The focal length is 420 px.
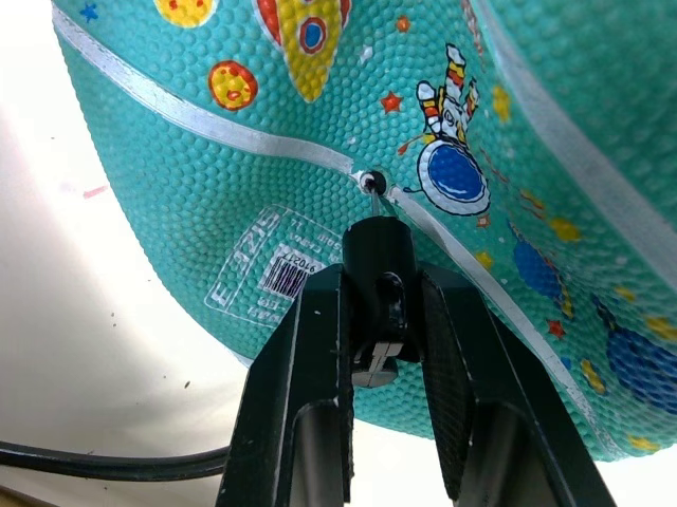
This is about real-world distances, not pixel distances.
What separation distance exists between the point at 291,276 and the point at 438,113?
5.4cm

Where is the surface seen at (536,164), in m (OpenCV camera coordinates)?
(0.029, -0.013, 0.061)

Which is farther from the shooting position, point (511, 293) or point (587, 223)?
point (511, 293)

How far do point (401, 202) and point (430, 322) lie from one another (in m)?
0.038

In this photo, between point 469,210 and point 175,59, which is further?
point 469,210

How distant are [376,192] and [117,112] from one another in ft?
0.205

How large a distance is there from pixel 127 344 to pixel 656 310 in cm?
17.5

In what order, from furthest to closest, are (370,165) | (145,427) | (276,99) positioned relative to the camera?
(145,427) → (370,165) → (276,99)

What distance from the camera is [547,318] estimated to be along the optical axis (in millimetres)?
96

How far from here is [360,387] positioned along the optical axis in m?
0.105

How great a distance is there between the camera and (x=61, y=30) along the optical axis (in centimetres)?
7.9

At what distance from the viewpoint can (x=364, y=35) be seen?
0.087m

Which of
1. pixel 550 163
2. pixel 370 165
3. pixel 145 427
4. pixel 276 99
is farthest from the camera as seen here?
pixel 145 427

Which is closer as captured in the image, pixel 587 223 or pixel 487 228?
pixel 587 223

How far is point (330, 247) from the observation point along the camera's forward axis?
0.371 feet

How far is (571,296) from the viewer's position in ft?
0.283

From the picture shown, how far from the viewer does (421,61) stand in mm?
90

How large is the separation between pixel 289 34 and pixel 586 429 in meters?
0.105

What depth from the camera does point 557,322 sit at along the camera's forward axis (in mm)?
93

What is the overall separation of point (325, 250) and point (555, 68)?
0.071m

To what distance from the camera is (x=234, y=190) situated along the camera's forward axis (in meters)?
0.093

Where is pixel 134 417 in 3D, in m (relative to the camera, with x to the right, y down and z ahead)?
(-0.083, 0.068, 0.166)

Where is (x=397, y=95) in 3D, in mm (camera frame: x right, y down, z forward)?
(13, -36, 97)
